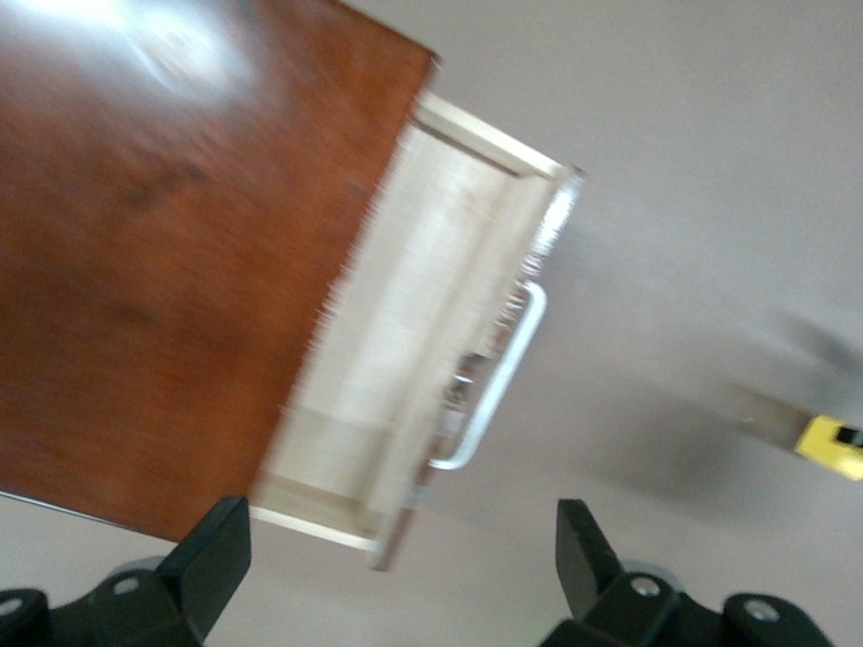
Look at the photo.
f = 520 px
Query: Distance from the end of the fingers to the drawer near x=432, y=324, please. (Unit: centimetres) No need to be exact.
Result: 27
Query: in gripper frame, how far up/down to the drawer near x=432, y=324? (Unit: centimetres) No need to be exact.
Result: up: 4
